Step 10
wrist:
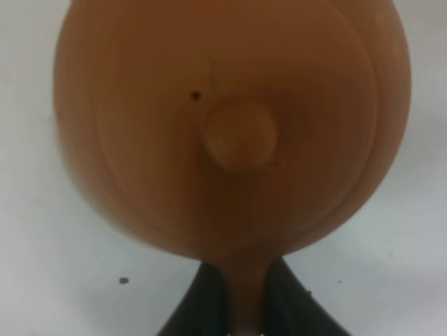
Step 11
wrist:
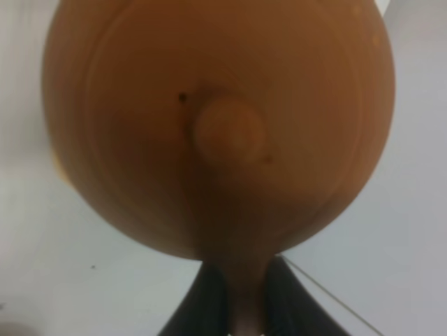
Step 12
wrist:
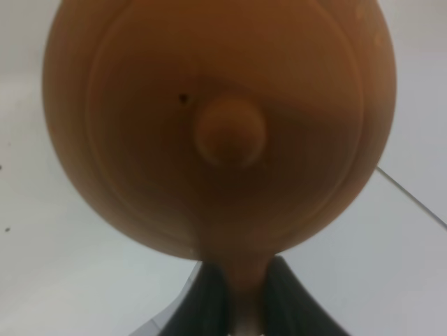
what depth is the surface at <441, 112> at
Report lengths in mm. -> ~375 millimeters
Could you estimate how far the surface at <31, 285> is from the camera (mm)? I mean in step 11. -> ~247 millimeters
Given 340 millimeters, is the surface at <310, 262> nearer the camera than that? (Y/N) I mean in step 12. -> N
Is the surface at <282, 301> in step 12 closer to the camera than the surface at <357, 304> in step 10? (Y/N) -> Y
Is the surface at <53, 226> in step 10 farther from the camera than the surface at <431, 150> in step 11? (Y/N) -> N
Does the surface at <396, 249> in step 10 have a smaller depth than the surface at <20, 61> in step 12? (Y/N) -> N
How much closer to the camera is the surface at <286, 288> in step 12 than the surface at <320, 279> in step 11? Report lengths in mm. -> 460 millimeters
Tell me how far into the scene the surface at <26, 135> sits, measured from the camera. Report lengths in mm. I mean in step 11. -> ~192 millimeters
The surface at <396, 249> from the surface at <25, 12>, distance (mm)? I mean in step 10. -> ~185 millimeters
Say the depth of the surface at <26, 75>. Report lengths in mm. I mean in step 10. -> ~151 millimeters
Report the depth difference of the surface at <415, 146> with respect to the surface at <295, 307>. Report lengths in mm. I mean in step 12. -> ~314 millimeters
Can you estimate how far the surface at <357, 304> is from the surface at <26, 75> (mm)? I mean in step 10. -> ~180 millimeters
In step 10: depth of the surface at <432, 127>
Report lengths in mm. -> ~180 millimeters
